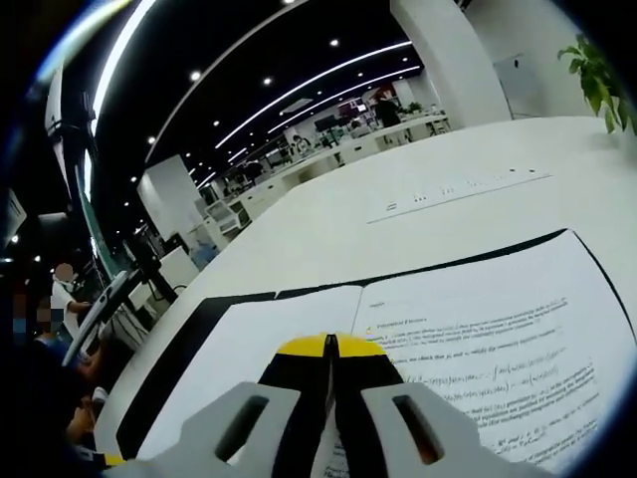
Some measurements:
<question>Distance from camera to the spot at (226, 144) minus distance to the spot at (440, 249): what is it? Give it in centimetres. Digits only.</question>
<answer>481.0</answer>
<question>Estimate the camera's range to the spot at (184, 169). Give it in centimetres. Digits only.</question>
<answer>385.3</answer>
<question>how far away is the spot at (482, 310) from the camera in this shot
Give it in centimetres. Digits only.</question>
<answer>9.1</answer>
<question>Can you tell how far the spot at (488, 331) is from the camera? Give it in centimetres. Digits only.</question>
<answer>7.9</answer>
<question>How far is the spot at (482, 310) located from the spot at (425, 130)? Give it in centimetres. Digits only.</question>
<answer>480.8</answer>
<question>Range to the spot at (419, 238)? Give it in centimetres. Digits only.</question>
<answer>19.7</answer>
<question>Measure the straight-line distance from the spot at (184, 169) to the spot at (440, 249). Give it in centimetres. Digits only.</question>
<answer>531.7</answer>
